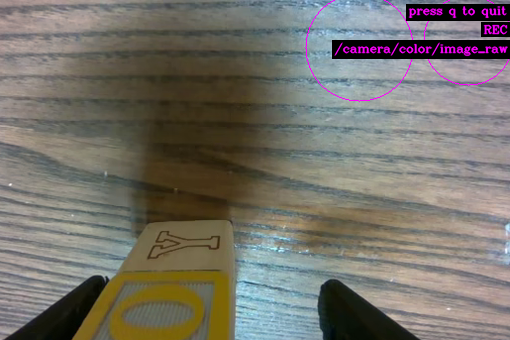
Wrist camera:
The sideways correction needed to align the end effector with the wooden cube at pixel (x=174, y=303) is 10 mm to the left.
